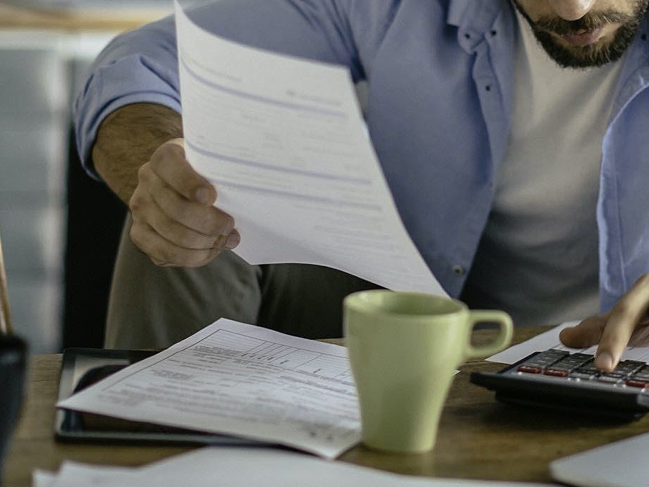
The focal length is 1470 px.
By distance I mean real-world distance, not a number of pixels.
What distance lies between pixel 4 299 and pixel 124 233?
11.0 inches

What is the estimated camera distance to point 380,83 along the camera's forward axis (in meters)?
1.70

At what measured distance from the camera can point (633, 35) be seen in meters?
1.60

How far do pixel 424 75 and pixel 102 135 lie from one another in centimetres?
37

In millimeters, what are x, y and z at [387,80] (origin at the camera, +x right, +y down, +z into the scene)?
(72, -188, 1691)

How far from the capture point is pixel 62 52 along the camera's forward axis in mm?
3175

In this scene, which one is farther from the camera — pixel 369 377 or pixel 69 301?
pixel 69 301

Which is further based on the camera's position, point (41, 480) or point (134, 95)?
point (134, 95)

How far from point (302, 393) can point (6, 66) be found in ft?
7.18

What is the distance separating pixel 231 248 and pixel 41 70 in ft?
6.30

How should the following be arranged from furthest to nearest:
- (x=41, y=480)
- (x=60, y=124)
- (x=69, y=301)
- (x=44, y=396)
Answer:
(x=60, y=124), (x=69, y=301), (x=44, y=396), (x=41, y=480)

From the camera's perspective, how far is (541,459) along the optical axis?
3.20 ft

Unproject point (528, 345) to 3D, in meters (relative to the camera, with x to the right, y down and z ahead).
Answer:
(0.17, 0.09, 1.26)

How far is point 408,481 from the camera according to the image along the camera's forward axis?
0.91 metres

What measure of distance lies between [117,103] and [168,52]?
10 cm

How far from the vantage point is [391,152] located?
169cm

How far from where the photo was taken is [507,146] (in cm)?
168

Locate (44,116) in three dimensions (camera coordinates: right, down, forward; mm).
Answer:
(-595, -271, 3173)

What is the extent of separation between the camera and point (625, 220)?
1595 mm

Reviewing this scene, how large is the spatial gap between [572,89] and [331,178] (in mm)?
654

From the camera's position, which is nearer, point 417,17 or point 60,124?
point 417,17

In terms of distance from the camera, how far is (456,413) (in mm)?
1065

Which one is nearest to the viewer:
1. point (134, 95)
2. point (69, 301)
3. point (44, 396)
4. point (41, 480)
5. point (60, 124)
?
point (41, 480)
